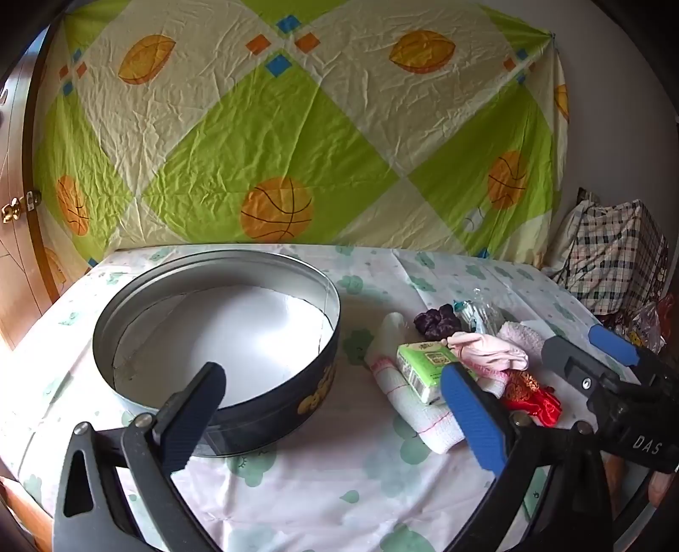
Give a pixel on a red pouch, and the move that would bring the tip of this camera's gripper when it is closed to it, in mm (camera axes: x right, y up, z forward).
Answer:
[535, 399], offset (211, -78, 59)

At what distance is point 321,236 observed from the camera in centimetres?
54.2

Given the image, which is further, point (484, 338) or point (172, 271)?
point (172, 271)

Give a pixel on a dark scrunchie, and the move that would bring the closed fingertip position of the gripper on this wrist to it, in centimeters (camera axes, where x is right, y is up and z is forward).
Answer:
[435,323], offset (13.1, -0.7, 17.7)

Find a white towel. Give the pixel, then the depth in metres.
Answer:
[414,414], 0.192 metres

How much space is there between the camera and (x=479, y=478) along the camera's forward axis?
0.491 feet

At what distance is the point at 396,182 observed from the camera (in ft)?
1.59

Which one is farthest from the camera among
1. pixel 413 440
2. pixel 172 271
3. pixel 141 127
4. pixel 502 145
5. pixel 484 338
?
pixel 502 145

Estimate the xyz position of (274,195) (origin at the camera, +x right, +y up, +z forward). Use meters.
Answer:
(-0.110, 0.181, 0.465)

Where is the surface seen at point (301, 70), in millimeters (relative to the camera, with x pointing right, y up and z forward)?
(-54, 391, 336)

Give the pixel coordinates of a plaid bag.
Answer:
(611, 255)

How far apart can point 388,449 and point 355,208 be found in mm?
443

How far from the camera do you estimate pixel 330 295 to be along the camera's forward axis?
0.29 m

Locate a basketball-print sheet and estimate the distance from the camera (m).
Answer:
[276, 149], 0.414 m

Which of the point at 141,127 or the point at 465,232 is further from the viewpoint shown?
the point at 465,232

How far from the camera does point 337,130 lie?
0.41 m

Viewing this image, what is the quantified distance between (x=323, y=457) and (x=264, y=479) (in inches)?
1.99

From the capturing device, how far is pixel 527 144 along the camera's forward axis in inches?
17.06

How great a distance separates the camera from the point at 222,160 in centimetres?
41.0

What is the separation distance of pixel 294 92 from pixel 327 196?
8.57 inches

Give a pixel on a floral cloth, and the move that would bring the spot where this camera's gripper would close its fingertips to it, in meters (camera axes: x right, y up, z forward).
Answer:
(340, 488), offset (0.006, -0.113, 0.022)

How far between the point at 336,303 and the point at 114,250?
1.980 ft

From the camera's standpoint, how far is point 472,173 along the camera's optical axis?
48.8 centimetres
